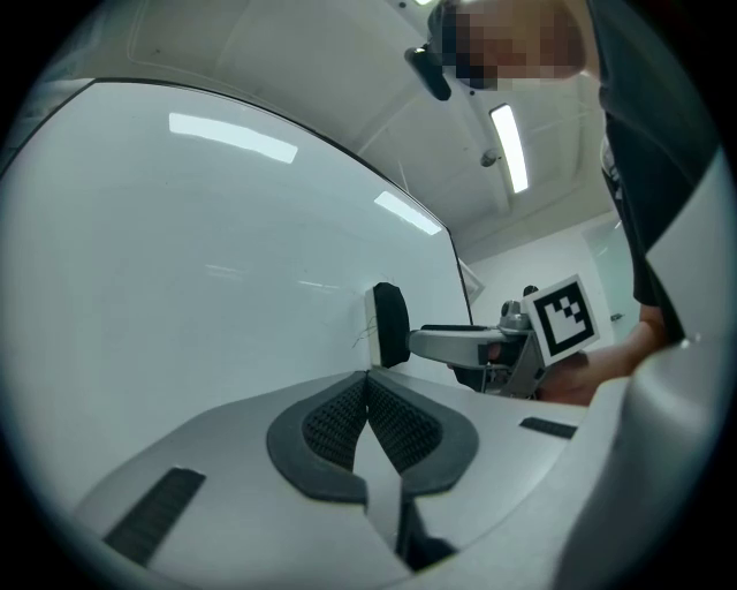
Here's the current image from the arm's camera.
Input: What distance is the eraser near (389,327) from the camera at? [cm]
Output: ~23.0 cm
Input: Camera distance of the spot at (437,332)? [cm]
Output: ~17.1 cm
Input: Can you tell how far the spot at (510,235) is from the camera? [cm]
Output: ~255.6 cm
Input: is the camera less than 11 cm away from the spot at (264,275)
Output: No
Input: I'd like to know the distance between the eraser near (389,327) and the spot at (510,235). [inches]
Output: ~142.8 in
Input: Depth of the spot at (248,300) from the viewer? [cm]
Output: ~15.7 cm
